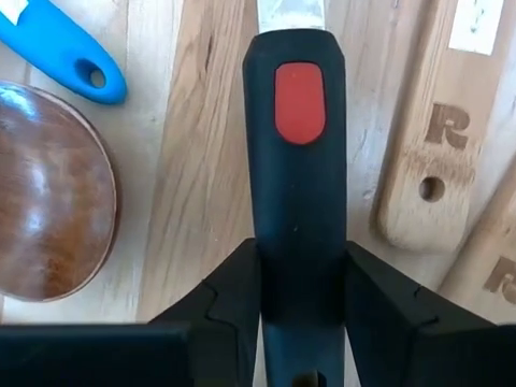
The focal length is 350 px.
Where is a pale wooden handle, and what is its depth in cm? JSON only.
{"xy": [446, 106], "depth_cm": 10.0}
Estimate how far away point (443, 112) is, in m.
0.100
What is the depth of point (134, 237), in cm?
11.2
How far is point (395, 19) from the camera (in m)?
0.104
